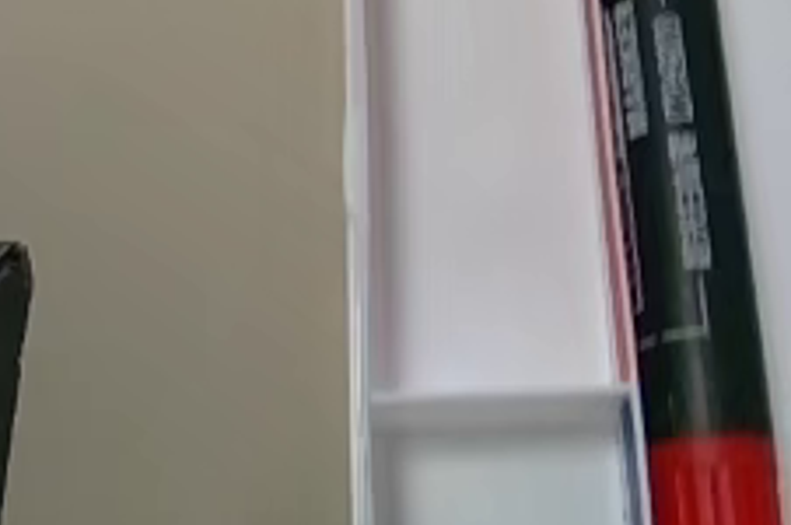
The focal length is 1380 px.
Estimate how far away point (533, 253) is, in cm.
21.2
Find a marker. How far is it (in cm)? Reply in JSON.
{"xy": [712, 467], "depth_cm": 18.2}
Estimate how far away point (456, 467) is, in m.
0.198
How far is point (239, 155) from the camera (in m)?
0.226
